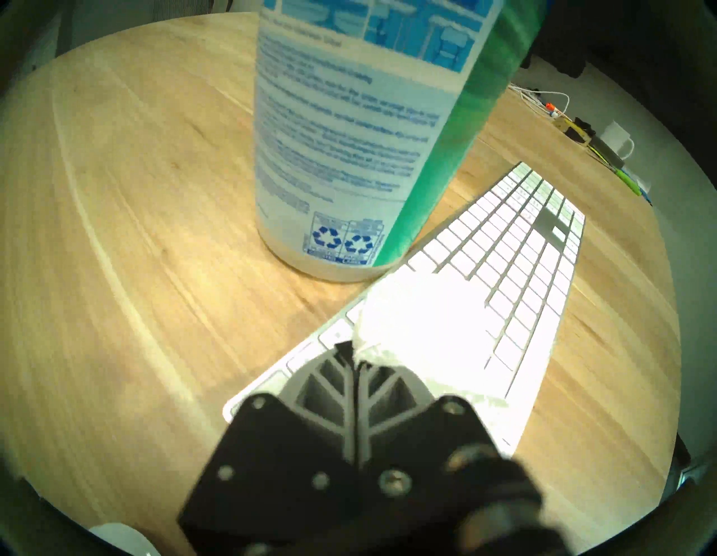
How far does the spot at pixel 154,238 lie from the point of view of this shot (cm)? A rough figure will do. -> 14 centimeters
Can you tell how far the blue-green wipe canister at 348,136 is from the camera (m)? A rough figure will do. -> 0.09 meters
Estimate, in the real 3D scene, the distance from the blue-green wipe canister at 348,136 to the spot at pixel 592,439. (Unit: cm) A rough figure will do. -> 22 centimeters
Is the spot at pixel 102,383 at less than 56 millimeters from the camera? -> no
